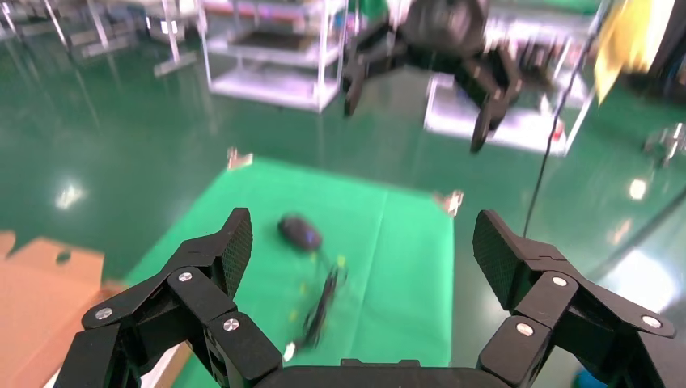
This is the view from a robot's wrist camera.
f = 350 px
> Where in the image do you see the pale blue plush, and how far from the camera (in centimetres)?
not in this picture
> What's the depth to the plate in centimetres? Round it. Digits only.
not visible
